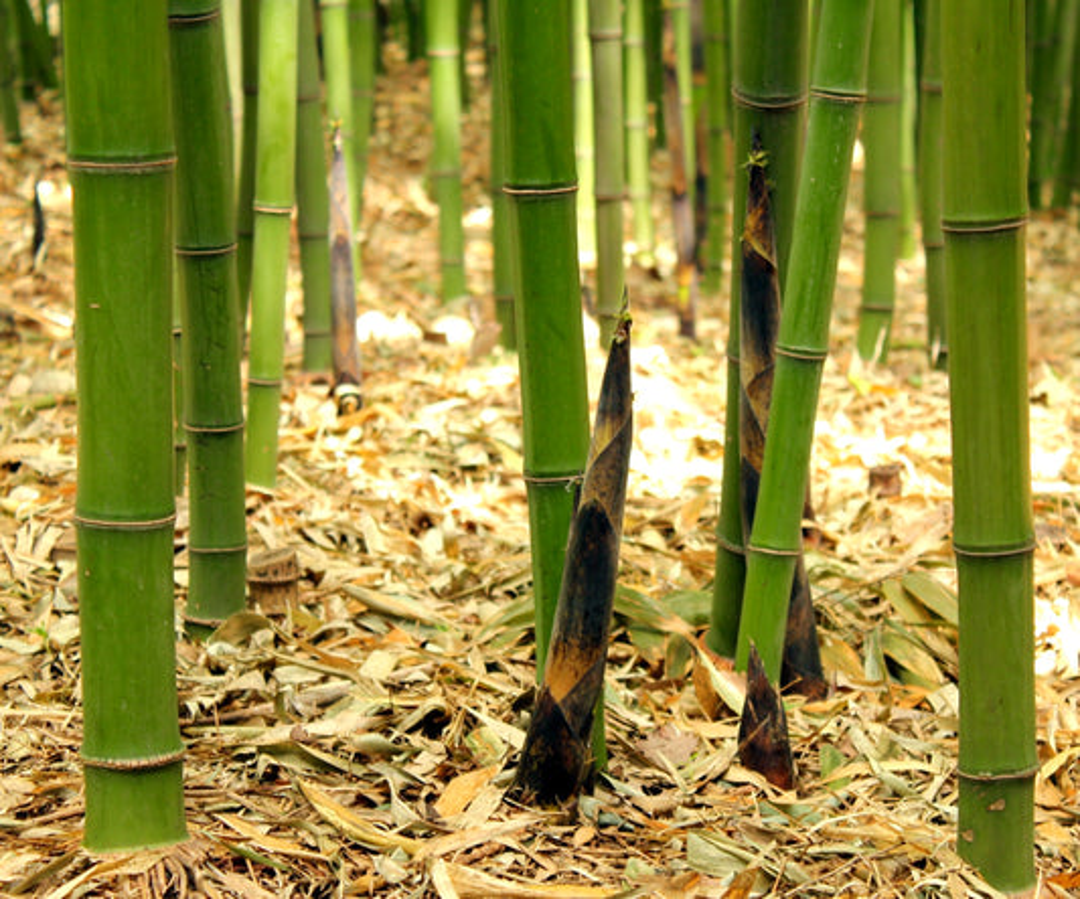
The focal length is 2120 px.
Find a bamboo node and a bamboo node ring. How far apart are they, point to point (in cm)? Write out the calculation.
Bamboo node: at (122, 165), depth ≈ 171.9 cm
Bamboo node ring: at (134, 762), depth ≈ 179.7 cm
Offset in the image plane ≈ 49.7 cm
Depth offset = 179.7 − 171.9 = 7.8 cm
Total distance = √(offset in the image plane² + depth offset²) = √(49.7² + 7.8²) = 50.3 cm
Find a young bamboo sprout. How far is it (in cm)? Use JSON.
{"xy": [756, 416], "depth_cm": 219.6}
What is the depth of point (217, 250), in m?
2.288
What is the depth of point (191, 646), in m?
2.374
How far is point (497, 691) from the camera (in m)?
2.259
